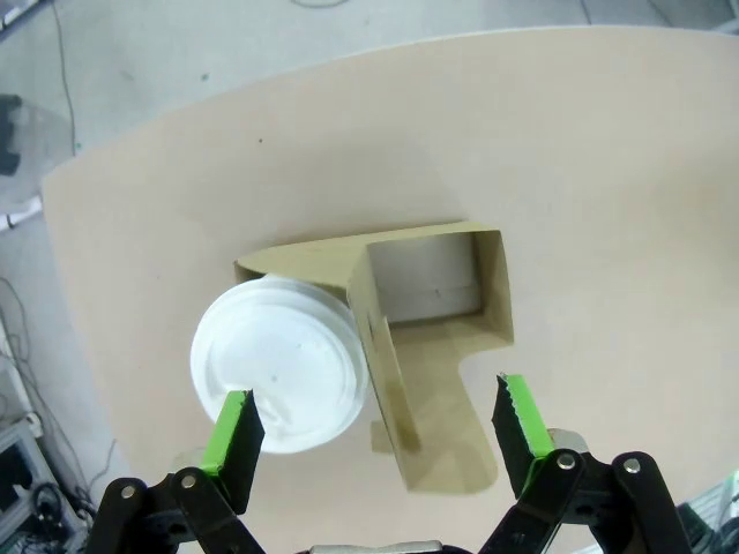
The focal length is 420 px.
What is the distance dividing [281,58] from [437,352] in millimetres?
1142

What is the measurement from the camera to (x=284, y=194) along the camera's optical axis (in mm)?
353

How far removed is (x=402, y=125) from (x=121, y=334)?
0.338 meters

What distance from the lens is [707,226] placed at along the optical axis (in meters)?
0.353

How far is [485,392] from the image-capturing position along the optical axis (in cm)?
37.9

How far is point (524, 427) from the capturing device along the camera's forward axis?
0.116 metres

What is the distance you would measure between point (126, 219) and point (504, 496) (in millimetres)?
484

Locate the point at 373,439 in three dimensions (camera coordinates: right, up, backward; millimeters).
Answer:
(4, -151, -387)

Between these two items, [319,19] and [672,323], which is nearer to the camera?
[672,323]

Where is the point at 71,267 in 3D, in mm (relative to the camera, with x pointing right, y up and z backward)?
(-314, 17, -362)

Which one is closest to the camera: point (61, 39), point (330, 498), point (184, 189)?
point (184, 189)

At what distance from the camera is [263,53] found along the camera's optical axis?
115.0cm

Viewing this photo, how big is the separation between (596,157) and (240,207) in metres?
0.333

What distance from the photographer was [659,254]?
35.8 centimetres

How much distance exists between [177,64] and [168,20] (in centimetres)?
19.4

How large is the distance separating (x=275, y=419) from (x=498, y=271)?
24.0 cm

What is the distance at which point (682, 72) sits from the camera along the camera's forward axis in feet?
1.071

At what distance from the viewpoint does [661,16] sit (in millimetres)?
1092

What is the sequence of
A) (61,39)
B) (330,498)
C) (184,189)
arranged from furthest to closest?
1. (61,39)
2. (330,498)
3. (184,189)

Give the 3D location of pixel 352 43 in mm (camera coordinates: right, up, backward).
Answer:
(-52, 739, -1145)

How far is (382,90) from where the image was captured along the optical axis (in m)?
0.339

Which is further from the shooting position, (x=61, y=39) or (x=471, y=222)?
(x=61, y=39)
